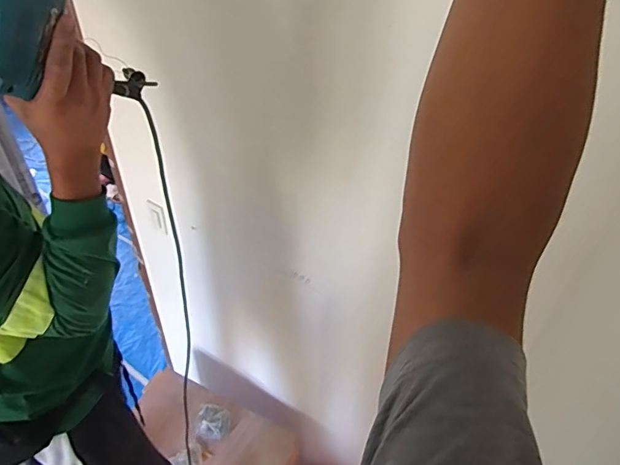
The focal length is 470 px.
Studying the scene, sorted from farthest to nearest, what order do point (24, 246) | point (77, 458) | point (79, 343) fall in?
point (77, 458) → point (79, 343) → point (24, 246)

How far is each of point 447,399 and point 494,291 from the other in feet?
0.19

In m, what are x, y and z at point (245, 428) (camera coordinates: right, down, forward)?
(-0.243, 0.735, 1.768)

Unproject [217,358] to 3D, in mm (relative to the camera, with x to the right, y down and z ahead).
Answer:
(-374, 510, 1907)

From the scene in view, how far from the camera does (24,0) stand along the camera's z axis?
1.332ft

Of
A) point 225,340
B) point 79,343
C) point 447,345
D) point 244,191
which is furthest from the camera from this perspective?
point 225,340

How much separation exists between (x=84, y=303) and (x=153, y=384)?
1311 mm

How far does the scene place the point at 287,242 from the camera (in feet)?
5.28

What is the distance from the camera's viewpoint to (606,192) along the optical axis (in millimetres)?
655

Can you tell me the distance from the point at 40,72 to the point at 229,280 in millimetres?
1286

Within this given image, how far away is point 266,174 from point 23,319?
3.085 ft

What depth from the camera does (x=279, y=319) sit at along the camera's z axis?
172.5 centimetres

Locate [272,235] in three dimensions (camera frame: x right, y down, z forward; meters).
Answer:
(-0.126, 0.011, 1.597)

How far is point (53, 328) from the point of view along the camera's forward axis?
636mm

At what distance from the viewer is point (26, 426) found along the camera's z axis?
0.74 m

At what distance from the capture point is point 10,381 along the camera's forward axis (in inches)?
28.29

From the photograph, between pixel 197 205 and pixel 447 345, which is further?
pixel 197 205

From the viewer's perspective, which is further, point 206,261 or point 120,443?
point 206,261

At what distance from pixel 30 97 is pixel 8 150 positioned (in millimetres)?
1999

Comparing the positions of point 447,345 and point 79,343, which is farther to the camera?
point 79,343

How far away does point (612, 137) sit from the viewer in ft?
2.01

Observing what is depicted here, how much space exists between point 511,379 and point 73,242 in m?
0.56

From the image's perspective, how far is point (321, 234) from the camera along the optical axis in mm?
1555
